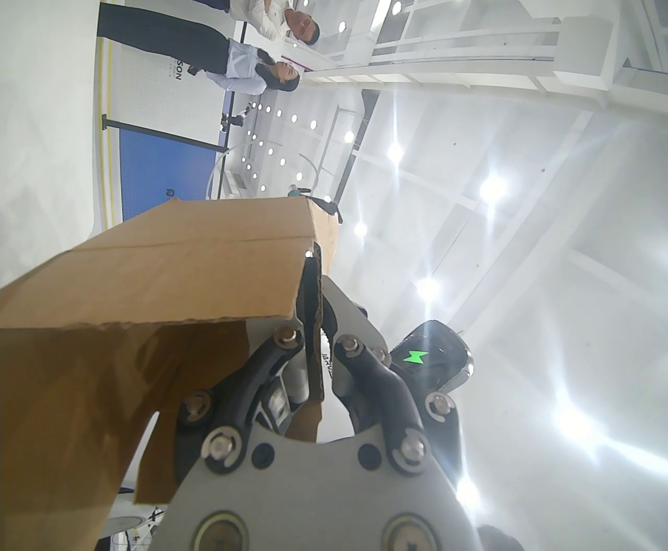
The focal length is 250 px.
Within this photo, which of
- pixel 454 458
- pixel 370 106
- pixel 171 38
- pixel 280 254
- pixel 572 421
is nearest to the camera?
pixel 454 458

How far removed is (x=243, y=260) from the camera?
0.082 meters

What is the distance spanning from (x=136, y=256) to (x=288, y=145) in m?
6.551

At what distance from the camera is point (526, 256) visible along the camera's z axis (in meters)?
3.565

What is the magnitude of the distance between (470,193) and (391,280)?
75.98 inches

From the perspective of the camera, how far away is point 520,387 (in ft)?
11.229

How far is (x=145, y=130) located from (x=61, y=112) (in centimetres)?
255.7

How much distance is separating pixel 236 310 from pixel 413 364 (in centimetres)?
64.0

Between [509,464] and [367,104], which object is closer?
[509,464]

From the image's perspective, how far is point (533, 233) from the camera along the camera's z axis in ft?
11.501

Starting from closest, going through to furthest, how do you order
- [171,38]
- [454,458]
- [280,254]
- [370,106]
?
[454,458]
[280,254]
[171,38]
[370,106]

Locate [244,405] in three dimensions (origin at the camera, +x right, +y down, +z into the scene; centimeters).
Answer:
(-2.1, 3.5, 6.9)

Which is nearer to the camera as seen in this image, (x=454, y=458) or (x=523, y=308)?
(x=454, y=458)

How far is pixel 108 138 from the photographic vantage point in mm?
2199

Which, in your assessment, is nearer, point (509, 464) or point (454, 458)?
point (454, 458)

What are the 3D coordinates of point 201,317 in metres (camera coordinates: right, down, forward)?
(-0.029, 0.009, 0.060)

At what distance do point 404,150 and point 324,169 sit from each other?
65.75 inches

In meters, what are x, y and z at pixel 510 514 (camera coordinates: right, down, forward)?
(2.621, 3.223, 3.076)

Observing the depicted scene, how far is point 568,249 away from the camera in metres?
3.253

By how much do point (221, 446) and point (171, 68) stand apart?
3068mm

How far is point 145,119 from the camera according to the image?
2.229 meters

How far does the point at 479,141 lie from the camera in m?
3.741

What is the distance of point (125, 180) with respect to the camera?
245.9 cm
